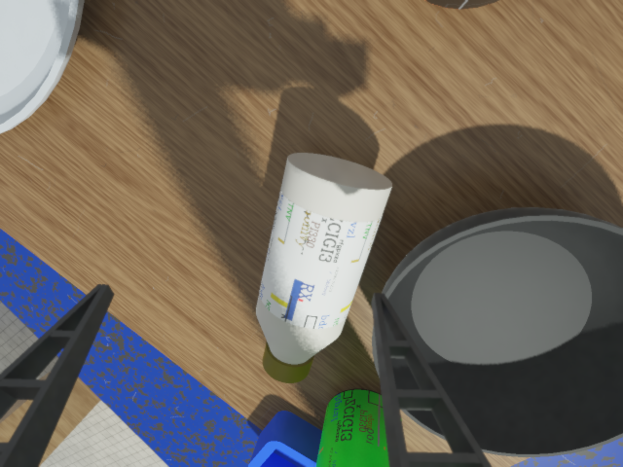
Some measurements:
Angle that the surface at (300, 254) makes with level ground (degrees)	13
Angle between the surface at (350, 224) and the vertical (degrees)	61
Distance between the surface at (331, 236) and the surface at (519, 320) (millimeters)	126
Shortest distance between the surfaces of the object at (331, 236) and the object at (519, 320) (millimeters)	12
